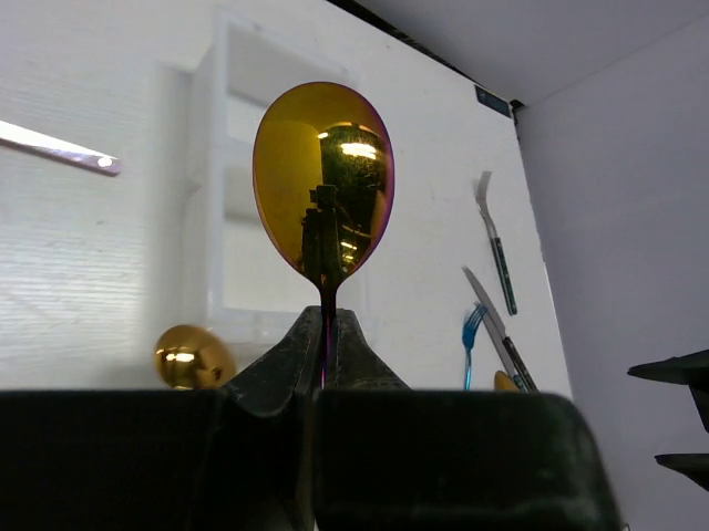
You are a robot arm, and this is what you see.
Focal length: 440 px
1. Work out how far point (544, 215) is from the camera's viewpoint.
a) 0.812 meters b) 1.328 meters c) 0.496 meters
a
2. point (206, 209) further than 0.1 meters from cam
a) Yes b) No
a
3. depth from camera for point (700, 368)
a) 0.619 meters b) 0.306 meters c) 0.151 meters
b
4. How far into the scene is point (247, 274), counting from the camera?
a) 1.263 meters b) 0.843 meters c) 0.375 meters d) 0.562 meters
c
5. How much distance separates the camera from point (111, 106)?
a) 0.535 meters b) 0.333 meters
b
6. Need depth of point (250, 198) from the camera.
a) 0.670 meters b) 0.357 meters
b
